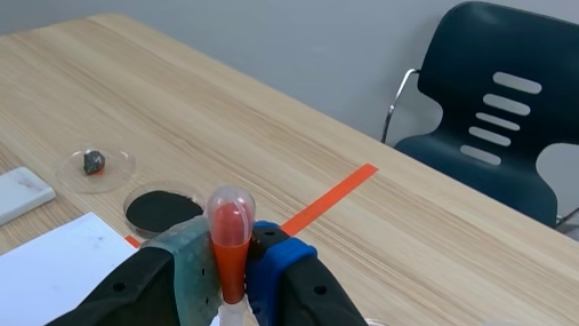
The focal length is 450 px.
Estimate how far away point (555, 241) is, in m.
0.55
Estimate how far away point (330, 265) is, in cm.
47.6
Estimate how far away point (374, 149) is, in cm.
65.2
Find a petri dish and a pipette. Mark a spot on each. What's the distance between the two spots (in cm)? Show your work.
Petri dish: at (120, 167), depth ≈ 55.5 cm
Pipette: at (231, 206), depth ≈ 9.8 cm
Gap in the image plane ≈ 19.6 cm
Depth gap = 55.5 − 9.8 = 45.7 cm
Straight-line distance = √(gap in the image plane² + depth gap²) = √(19.6² + 45.7²) = 49.7 cm
